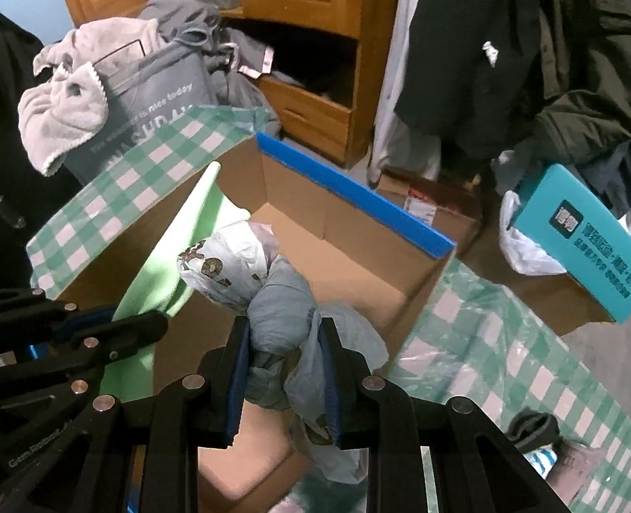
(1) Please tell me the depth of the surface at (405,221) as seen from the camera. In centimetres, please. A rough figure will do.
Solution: 23
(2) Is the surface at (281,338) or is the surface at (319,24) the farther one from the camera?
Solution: surface at (319,24)
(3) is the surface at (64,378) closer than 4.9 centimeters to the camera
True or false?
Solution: False
